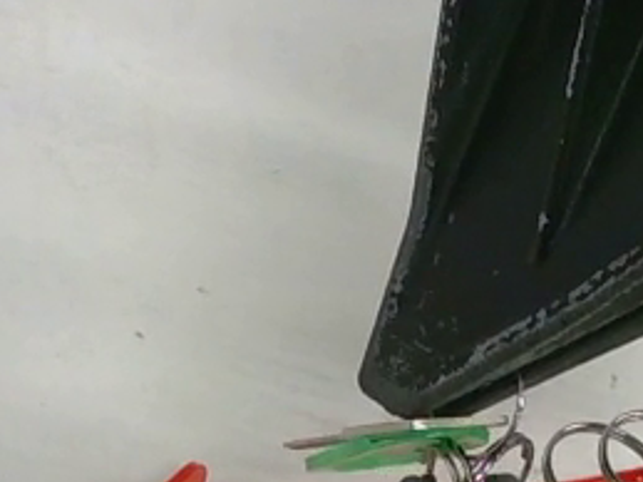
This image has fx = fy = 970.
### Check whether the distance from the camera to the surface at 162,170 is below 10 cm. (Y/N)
N

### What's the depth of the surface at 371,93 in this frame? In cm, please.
~31.3 cm

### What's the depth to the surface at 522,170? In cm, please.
~13.4 cm

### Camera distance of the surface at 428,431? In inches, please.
~6.0 in

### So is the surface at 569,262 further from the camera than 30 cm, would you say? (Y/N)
N

